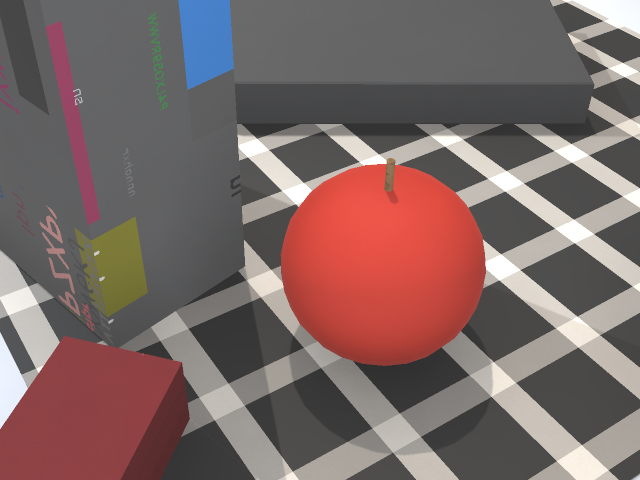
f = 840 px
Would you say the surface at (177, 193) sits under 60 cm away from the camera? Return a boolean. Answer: true
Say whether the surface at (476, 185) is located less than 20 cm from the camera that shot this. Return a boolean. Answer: false
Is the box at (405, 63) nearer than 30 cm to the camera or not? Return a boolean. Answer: false
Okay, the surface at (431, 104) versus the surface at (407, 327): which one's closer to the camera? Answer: the surface at (407, 327)
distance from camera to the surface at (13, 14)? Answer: 21.0 cm
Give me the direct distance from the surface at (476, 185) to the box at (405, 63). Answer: 7.1 cm
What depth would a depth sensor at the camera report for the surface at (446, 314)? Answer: 24.2 cm
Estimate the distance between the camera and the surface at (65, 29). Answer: 20.5 cm
